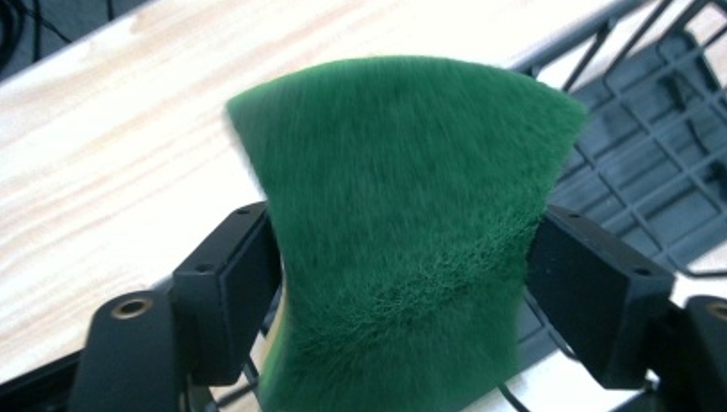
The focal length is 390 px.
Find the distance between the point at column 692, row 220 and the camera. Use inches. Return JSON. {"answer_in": 6.8}
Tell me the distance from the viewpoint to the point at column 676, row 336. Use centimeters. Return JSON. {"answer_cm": 6.3}
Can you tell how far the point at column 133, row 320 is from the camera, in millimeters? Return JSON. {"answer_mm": 62}
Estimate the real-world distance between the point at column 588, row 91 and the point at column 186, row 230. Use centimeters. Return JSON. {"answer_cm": 21.6}
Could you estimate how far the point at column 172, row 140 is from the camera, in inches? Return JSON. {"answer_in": 9.2}
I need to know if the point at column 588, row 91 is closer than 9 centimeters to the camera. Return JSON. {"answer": false}
